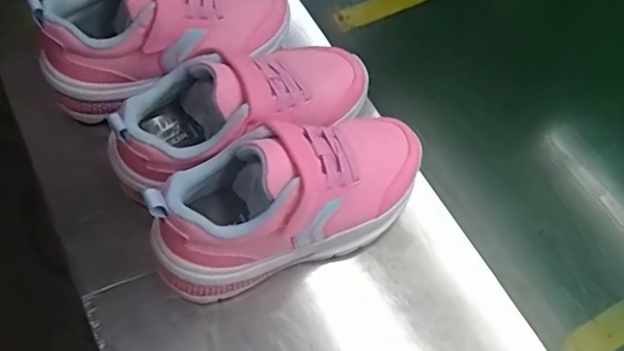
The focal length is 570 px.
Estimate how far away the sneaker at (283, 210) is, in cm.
38.5
